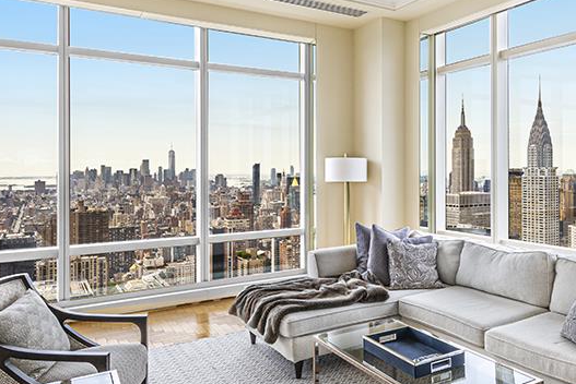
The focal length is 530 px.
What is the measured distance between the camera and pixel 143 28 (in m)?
5.59

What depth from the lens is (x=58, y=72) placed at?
17.3 feet

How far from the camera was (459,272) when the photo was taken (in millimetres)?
4292

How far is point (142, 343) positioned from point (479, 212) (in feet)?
10.8

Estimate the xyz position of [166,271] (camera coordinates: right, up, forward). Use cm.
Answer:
(-117, -80, 577)

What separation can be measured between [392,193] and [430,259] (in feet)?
5.27

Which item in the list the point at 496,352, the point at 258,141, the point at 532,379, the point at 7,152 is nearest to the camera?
the point at 532,379

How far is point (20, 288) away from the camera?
130 inches

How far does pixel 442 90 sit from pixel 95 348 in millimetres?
4148

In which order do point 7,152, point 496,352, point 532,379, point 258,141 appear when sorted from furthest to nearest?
point 258,141, point 7,152, point 496,352, point 532,379

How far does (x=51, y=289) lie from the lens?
5.33 meters

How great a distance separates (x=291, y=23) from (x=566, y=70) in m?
3.08

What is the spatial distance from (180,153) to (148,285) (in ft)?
4.51

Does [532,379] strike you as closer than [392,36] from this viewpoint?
Yes

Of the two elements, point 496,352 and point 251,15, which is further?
point 251,15

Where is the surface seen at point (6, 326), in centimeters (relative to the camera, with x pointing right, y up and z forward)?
(-130, -63, 281)

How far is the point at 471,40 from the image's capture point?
16.9ft

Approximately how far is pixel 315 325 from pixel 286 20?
370 cm

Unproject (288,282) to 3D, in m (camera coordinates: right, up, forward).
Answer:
(0.04, -0.72, 4.36)

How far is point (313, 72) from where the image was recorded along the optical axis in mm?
6283

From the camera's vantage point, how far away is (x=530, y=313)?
133 inches

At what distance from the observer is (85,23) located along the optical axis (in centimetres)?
536
